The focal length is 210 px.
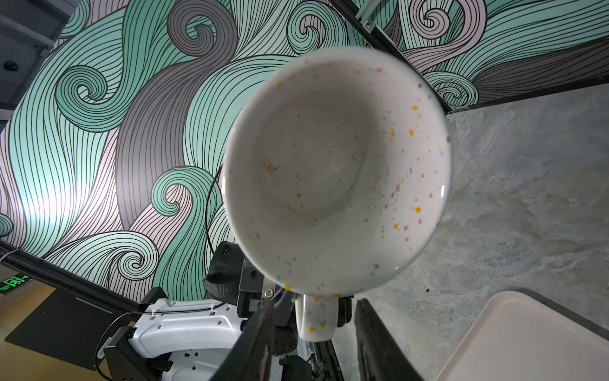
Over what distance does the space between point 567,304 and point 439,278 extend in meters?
0.17

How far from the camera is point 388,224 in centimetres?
10.3

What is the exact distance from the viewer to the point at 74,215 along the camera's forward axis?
575mm

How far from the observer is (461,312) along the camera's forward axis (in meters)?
0.35

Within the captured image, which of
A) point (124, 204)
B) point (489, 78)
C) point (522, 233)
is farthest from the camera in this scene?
point (124, 204)

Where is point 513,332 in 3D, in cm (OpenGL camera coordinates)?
(27.0, -18.3, -28.9)

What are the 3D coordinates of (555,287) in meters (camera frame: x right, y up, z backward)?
(0.318, -0.123, -0.281)

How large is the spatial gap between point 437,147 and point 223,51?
0.67 meters

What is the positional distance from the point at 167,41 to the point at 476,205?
0.82 metres

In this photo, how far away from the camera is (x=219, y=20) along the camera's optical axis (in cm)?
57.4

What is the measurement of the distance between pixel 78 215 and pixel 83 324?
33.0 centimetres

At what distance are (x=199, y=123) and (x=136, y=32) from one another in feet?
0.80

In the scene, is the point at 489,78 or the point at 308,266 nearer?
the point at 308,266

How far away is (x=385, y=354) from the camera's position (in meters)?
0.06

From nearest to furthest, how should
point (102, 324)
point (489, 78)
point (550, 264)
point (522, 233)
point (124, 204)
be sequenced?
point (550, 264), point (522, 233), point (489, 78), point (124, 204), point (102, 324)

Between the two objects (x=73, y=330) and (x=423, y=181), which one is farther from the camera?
(x=73, y=330)

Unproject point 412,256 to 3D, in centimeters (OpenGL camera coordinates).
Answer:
(4.2, -2.7, -9.0)

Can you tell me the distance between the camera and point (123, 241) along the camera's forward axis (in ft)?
2.00

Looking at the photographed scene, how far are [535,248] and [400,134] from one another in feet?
1.26

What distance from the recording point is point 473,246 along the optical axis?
0.40 meters

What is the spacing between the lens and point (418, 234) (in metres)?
0.09

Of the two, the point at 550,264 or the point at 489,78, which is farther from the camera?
the point at 489,78

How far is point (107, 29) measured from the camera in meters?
0.53
